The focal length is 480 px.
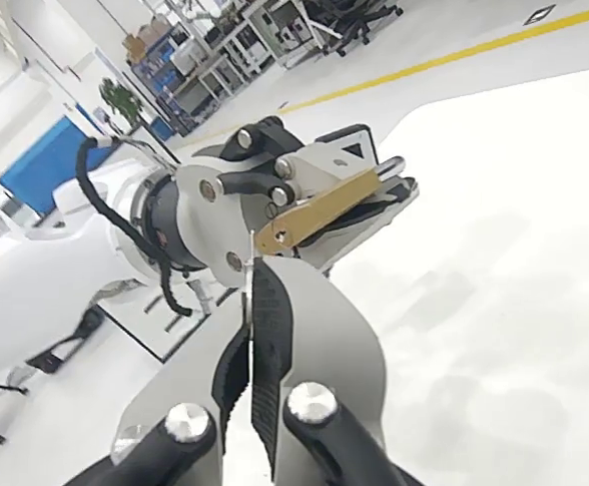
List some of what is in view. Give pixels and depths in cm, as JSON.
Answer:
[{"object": "small brass padlock", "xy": [320, 211], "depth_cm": 17.4}]

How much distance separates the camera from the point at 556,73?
2.004m

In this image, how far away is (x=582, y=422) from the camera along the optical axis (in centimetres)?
24.0

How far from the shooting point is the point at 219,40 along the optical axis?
5.510 m

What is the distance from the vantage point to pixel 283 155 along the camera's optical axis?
0.211 meters

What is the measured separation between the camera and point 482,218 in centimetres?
40.3

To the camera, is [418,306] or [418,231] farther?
[418,231]

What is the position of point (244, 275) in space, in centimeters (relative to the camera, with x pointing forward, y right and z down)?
(24.7, -2.3, 1.6)

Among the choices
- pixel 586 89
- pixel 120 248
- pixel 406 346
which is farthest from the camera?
pixel 586 89

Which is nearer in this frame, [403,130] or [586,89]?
[586,89]

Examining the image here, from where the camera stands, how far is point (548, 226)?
1.151ft

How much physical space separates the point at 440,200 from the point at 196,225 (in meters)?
0.273

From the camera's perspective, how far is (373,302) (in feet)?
1.356

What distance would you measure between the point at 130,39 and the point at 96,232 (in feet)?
17.672

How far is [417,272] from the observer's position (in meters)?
0.406

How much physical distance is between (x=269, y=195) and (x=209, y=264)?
6.7 cm

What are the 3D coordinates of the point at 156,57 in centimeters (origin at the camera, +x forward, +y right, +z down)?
(533.3, -147.9, -208.3)

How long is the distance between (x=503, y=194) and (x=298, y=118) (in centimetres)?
371.5
